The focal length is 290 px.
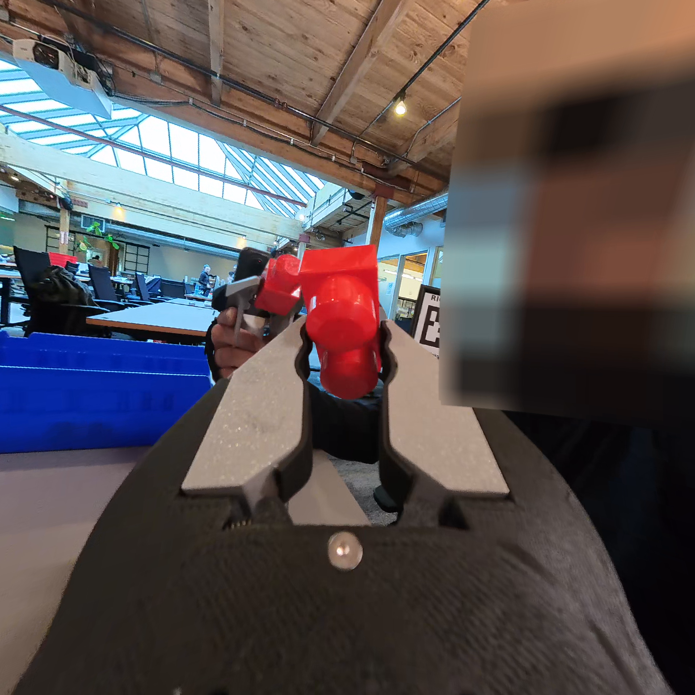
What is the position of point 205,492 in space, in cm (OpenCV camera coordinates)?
(-3.0, 3.1, 6.3)

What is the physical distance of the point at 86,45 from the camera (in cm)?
290.8

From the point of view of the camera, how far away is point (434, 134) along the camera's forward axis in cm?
340.3

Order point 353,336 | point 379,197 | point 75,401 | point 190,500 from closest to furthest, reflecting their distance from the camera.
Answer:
point 190,500
point 353,336
point 75,401
point 379,197

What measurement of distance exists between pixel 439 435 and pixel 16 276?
200.42 inches

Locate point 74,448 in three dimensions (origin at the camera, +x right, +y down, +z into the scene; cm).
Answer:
(-32.5, 12.0, 34.7)

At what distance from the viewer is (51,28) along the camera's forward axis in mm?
2782

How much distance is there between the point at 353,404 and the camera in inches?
21.05

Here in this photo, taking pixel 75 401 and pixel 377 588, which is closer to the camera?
pixel 377 588

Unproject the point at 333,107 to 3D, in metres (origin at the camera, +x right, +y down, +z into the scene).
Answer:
(-0.152, -2.677, 3.255)

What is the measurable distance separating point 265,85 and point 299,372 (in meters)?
4.577

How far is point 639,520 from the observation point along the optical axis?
0.886ft

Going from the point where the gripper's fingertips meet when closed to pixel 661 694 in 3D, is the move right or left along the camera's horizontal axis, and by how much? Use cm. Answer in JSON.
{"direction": "right", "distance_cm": 4.3}

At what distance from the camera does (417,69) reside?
2.835 meters

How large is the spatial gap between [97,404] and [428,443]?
0.415 metres

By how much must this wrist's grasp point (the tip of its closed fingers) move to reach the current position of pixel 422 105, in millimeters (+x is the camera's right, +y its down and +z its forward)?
(839, -2697, 3119)

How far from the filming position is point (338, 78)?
310.3 cm

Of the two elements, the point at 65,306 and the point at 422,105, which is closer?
the point at 65,306

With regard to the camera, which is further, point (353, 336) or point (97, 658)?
point (353, 336)

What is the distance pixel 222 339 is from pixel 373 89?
13.068ft

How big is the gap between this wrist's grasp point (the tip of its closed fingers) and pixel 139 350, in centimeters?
52.3

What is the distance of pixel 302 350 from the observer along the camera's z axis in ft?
0.353

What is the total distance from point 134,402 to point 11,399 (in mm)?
107

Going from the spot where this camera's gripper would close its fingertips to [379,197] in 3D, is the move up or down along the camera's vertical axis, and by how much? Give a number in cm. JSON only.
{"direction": "up", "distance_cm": 233.4}

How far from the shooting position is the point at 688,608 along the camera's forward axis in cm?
25.1

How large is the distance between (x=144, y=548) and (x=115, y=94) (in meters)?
4.884

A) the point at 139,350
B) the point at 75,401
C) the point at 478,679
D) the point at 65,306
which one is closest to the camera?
the point at 478,679
